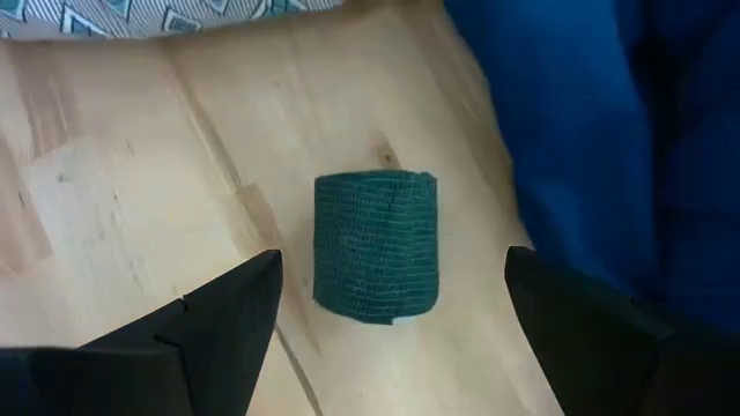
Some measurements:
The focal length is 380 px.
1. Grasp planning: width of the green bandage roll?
4.5 cm.
